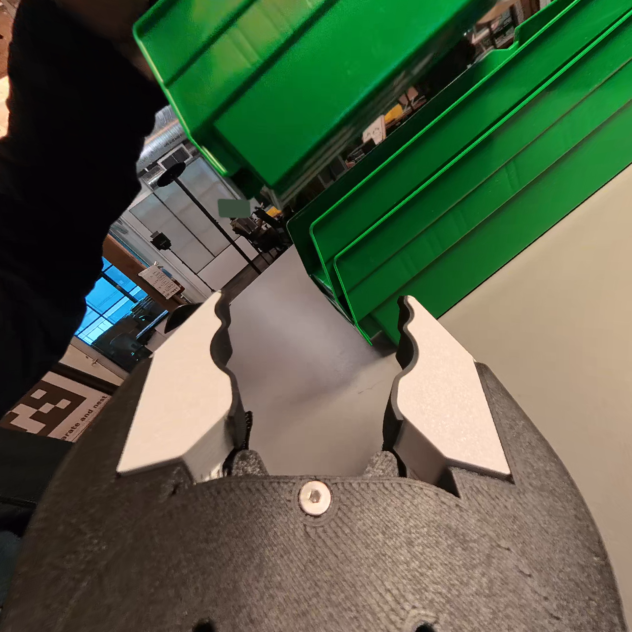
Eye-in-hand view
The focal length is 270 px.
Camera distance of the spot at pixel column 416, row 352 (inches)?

approximately 3.7 in

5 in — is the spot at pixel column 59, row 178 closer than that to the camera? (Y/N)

N

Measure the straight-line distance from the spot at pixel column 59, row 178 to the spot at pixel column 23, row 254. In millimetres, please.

approximately 85 mm

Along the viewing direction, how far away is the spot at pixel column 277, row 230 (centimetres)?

approximately 393.3 cm

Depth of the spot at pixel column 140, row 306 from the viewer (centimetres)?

approximately 463.6 cm

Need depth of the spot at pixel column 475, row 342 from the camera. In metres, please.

approximately 0.184 m

